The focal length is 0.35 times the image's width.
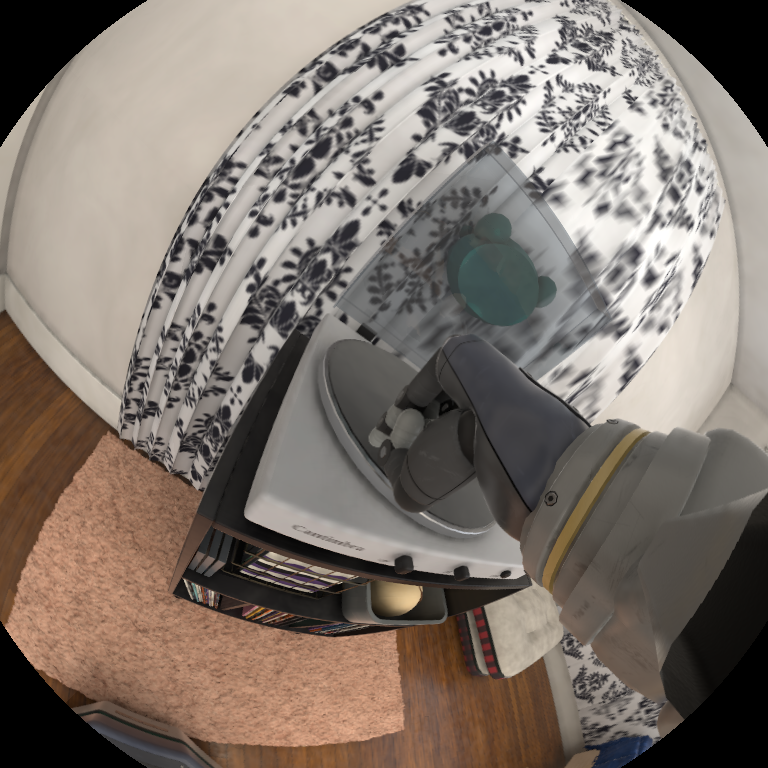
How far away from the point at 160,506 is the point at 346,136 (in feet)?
3.70

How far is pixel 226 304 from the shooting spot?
0.45 m

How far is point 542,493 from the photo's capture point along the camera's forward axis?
6.0 centimetres

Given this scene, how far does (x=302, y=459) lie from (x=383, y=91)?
52.8 centimetres

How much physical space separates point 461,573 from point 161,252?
2.569 ft

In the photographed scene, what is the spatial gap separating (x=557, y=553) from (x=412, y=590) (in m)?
0.46

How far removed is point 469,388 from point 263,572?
385mm

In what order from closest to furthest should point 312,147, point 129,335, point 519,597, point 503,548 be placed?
point 503,548 < point 312,147 < point 129,335 < point 519,597

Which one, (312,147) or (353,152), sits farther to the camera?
(353,152)

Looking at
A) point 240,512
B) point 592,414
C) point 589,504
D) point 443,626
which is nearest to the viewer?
point 589,504

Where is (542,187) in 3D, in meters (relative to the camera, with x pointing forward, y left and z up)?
(0.343, -0.288, 0.357)

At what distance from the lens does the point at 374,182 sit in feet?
1.18

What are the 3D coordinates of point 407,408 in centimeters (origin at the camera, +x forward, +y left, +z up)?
(16.0, -1.4, -1.4)

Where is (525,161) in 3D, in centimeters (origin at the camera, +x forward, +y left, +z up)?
(31.6, -24.8, 39.0)

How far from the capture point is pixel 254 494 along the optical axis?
0.472 ft

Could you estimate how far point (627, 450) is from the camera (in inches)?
1.83

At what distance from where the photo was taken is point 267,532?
167 millimetres

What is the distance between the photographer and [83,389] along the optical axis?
55.8cm

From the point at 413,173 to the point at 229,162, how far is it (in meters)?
0.31

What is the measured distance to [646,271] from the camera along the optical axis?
0.43 meters

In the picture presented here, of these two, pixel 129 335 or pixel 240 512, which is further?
pixel 129 335

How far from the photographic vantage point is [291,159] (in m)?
0.32
